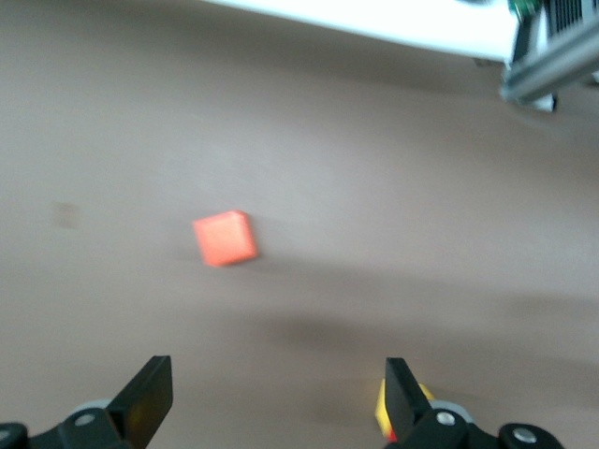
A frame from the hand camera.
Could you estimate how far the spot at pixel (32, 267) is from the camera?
Around 41.9cm.
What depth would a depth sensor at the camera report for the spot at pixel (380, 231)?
Roughly 43.5cm from the viewpoint.
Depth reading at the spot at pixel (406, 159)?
I'd say 43.3cm.
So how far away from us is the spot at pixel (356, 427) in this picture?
Maybe 44.1cm.
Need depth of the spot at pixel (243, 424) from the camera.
43.5cm or so.
